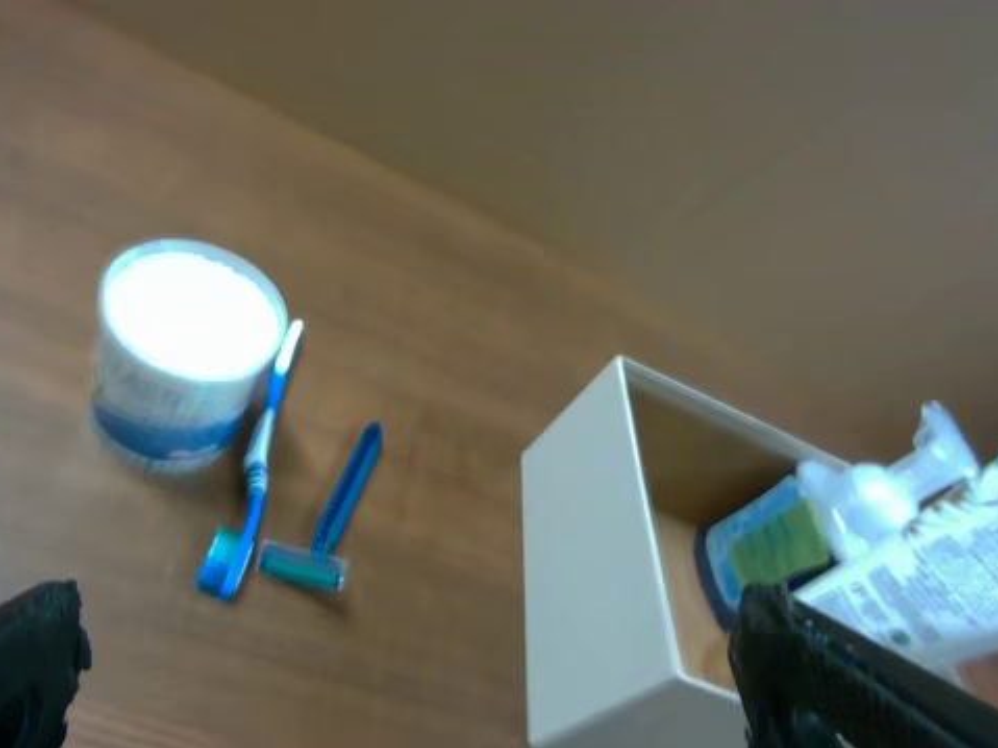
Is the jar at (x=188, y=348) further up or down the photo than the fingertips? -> Up
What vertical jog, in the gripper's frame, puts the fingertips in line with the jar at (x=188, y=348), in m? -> Down by 0.043 m
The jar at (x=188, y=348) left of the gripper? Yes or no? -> Yes
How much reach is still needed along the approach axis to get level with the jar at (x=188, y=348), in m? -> 0.191 m
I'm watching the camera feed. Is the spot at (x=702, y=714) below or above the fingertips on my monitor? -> Below
